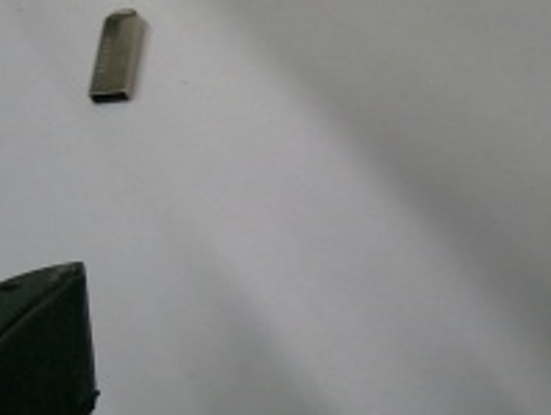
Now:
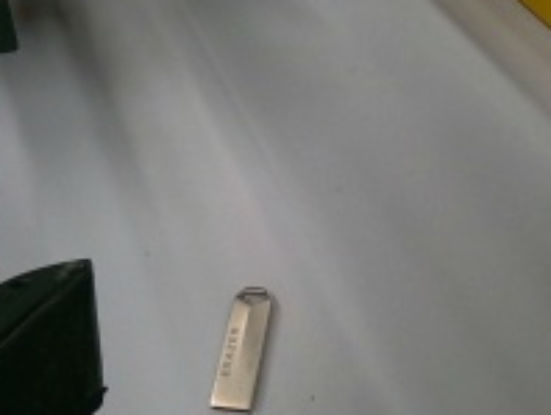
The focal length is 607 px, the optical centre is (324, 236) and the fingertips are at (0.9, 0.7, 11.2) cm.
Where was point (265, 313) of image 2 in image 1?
[135, 27]
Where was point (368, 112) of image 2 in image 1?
out of view
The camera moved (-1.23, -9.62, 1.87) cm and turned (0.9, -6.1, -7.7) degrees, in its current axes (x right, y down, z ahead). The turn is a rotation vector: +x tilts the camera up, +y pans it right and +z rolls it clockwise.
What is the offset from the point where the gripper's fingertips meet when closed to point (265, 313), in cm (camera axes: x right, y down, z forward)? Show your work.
Same point in image 1: (135, 27)
Lens distortion: small
With the camera's turn undone = (135, 27) rotated by (-0.9, 6.1, 7.7) degrees = (232, 24)
Disparity in y = 24 − 313 = -289 px
Pixels from centre = 24 − 236 = -212 px
Depth = (focal length × move down − pixels from centre × move ahead) ÷ disparity = (607 × (-9.62) − (-212) × 1.87) ÷ (-289) = (-5839.34 − (-396.44)) ÷ (-289) = -5442.9 ÷ (-289) = 18.8 cm
Right of the camera = (x − centre x) × depth ÷ focal length = (265 − 324) × 18.8 ÷ 607 = -1.8 cm
Down from the camera = (y − centre y) × depth ÷ focal length = (313 − 236) × 18.8 ÷ 607 = 2.4 cm
From the fingertips = (right, down, depth) − fingertips = (-1.8, 2.4, 18.8) − (0.9, 0.7, 11.2) = (-2.7, 1.7, 7.6) cm
Between the fingers? no
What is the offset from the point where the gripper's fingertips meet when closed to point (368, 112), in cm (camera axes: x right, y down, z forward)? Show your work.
Same point in image 1: out of view, so can't triangulate
Depth ≈ 22.9 cm
Right of the camera = (x − centre x) × depth ÷ focal length = (368 − 324) × 22.9 ÷ 607 = 1.7 cm
Down from the camera = (y − centre y) × depth ÷ focal length = (112 − 236) × 22.9 ÷ 607 = -4.7 cm
From the fingertips = (right, down, depth) − fingertips = (1.7, -4.7, 22.9) − (0.9, 0.7, 11.2) = (0.8, -5.4, 11.7) cm
Between the fingers? no
